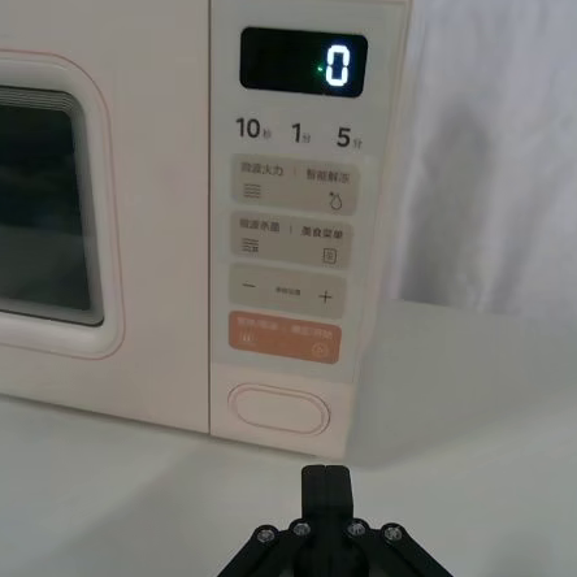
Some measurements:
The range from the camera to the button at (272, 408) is 287 millimeters.
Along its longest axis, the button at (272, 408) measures 58 millimeters.
